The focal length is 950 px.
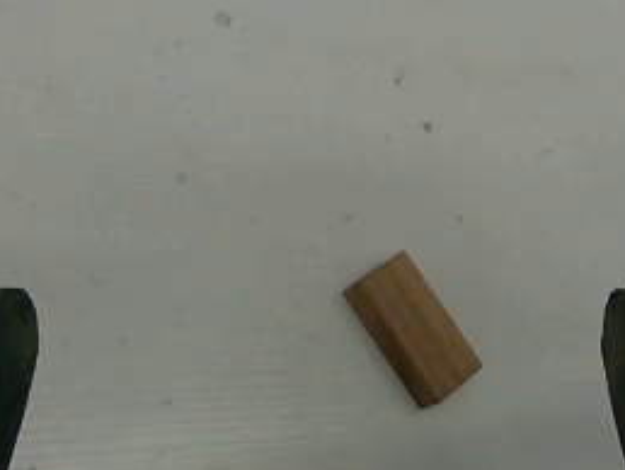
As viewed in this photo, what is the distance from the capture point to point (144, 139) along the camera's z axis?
391mm

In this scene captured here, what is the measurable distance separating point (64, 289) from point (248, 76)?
131 millimetres

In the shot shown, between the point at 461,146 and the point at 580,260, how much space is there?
83mm

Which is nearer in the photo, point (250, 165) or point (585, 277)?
point (250, 165)

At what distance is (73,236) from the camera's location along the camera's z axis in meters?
0.364

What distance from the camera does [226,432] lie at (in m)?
0.361

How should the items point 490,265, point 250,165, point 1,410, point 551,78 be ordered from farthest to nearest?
point 551,78 > point 490,265 > point 250,165 > point 1,410

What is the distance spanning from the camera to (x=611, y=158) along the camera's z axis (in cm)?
50.5

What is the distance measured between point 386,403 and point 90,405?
12.1 centimetres

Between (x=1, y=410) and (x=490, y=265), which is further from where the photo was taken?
(x=490, y=265)

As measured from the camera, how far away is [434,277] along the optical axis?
427mm

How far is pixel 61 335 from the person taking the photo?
349 mm

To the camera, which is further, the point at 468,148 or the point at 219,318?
the point at 468,148

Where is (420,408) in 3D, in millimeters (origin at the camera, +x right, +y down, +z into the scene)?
(46, 73, 399)

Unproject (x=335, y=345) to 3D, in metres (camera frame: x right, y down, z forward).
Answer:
(0.010, 0.045, 0.393)

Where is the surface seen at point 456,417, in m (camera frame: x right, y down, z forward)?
(0.062, 0.078, 0.405)

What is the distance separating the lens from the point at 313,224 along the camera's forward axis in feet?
1.349

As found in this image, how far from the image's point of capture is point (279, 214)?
0.405 m

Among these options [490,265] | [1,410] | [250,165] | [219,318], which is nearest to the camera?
[1,410]

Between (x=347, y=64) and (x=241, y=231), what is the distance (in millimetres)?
109

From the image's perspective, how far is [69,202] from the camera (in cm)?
36.8

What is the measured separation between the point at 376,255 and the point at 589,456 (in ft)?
0.439

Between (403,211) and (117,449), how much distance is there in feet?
0.549
